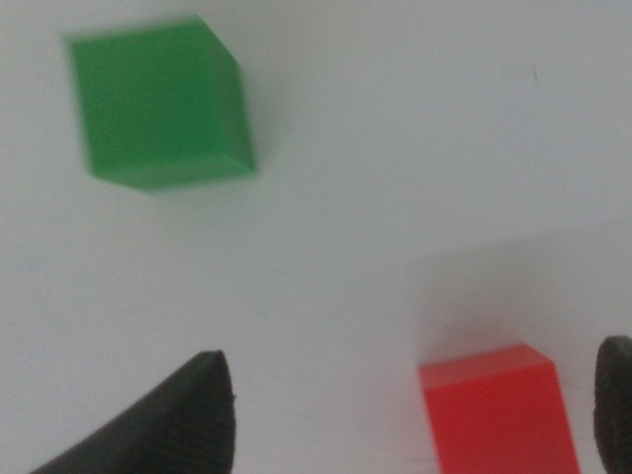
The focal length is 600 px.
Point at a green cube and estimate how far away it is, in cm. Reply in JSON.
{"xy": [161, 100], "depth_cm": 21.4}
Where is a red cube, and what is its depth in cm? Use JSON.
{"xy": [498, 420], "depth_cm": 20.8}
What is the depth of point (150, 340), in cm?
25.6
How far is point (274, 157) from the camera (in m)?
0.259
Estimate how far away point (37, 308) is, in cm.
25.6
